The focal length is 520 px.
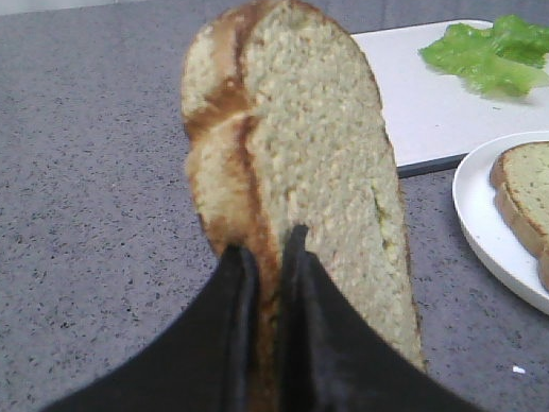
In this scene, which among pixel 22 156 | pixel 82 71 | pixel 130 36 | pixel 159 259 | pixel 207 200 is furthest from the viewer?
pixel 130 36

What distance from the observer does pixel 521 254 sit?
0.316m

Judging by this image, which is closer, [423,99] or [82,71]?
[423,99]

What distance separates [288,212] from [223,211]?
0.016 meters

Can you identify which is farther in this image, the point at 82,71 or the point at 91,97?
the point at 82,71

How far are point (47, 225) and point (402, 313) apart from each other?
0.847 ft

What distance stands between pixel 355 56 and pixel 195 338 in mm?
111

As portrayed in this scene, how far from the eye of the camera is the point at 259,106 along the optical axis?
119 millimetres

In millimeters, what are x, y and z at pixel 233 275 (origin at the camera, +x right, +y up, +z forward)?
(-8, -14, 104)

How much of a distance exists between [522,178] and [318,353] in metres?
0.310

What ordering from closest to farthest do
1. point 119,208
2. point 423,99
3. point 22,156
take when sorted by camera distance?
1. point 119,208
2. point 22,156
3. point 423,99

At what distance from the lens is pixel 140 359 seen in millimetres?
74

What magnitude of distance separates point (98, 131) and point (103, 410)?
397 millimetres

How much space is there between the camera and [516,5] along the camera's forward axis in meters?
0.644

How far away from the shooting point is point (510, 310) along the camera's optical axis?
0.290 m

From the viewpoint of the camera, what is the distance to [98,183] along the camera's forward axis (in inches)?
14.74

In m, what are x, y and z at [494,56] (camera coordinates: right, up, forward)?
(0.202, 0.137, 0.472)

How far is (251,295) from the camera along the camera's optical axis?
0.337 ft

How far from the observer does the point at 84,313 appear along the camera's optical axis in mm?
288

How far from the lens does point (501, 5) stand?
0.645m

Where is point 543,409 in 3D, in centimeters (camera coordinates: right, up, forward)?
(12.3, -9.3, 24.8)

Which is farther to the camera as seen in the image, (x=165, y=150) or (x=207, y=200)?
(x=165, y=150)

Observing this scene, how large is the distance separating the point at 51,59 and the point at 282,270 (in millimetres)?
506
